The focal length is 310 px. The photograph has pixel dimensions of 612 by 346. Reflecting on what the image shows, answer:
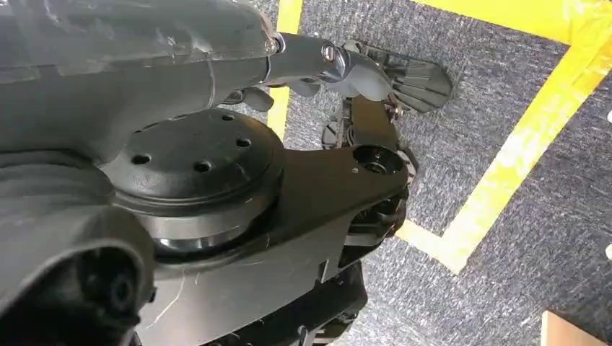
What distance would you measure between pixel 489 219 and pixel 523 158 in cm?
13.3

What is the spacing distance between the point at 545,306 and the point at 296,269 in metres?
0.608

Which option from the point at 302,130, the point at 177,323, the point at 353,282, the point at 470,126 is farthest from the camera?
the point at 302,130

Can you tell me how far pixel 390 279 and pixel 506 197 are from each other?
35.5 cm

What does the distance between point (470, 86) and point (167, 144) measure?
47.7 cm

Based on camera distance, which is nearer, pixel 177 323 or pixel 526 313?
pixel 177 323

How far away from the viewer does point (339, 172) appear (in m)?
0.247

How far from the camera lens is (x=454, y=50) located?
47.9 centimetres

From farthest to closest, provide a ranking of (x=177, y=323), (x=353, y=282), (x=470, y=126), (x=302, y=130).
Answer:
(x=302, y=130), (x=470, y=126), (x=353, y=282), (x=177, y=323)

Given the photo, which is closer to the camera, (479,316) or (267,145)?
(267,145)

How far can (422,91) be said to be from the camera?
0.519 meters

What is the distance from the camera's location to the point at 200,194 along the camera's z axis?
0.499 ft

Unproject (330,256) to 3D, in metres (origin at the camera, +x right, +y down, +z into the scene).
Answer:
(0.015, 0.064, 0.240)

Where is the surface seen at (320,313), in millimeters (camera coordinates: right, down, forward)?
(10, 152, 338)

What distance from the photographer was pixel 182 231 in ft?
0.496

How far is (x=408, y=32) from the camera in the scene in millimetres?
502

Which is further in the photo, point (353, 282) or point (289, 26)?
point (289, 26)

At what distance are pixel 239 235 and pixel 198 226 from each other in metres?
0.034

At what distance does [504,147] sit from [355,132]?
32.6 cm

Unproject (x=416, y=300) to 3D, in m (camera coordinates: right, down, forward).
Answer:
(0.258, 0.312, 0.758)

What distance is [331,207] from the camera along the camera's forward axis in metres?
0.215

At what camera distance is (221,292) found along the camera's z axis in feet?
0.618

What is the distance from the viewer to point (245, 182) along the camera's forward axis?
0.164 metres
